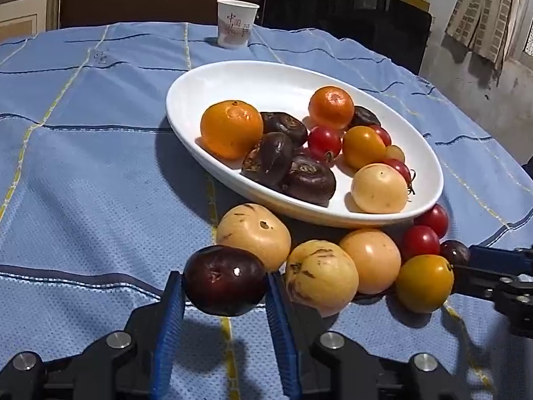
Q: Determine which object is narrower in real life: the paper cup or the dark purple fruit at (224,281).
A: The dark purple fruit.
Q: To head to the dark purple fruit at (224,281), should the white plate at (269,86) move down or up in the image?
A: Down.
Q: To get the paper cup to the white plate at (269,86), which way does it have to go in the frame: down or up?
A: Down.
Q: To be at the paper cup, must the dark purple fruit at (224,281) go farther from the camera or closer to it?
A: Farther.
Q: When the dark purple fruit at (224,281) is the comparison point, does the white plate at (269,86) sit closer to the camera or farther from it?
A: Farther.
